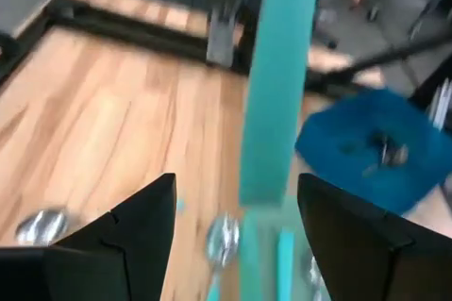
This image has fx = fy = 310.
1. Looking at the gripper, is the turquoise handle @ column 279, row 84 off to its left or its right?
Right.
2. Quick check: fingertips to the turquoise handle @ column 279, row 84, along the approach axis, how far? Give it in centimeters.
0.6 cm.
3. From the end effector's own viewpoint, up or down to point at the turquoise handle @ column 279, row 84?
Up.
